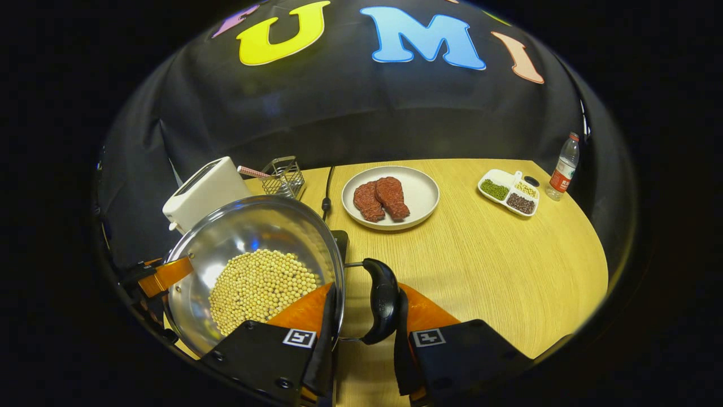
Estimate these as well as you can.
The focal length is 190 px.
The pot at pixel (254,237) — depth (m)? Leave out the unit. 0.23
Tell me how far into the scene the wooden table at pixel (486,265) sits, measured from the camera. Answer in m. Leave out the unit. 0.23
Find the distance between point (304,285) and the camera. Answer in m. Leave out the unit. 0.18
How far is the pot at pixel (254,237) located from point (227,146) (m)? Leave out the unit. 0.51
